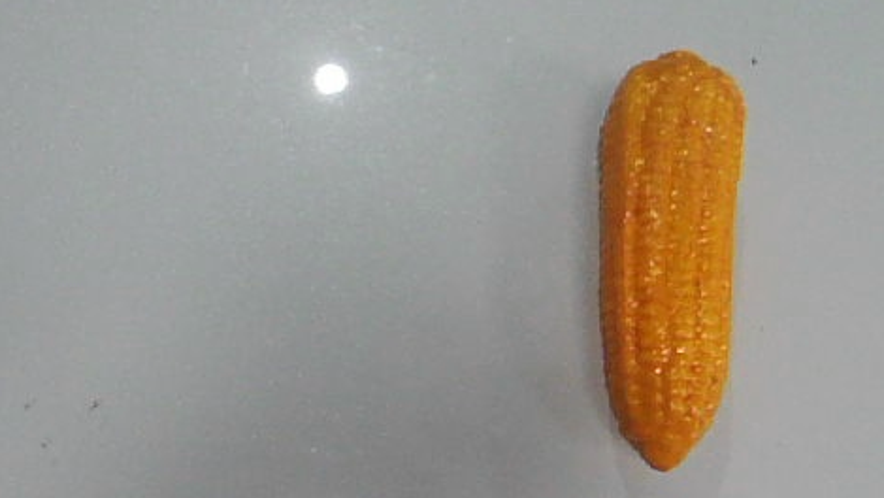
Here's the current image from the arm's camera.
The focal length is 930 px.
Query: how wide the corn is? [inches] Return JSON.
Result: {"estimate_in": 1.6}
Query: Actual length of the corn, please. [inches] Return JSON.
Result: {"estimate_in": 5.3}
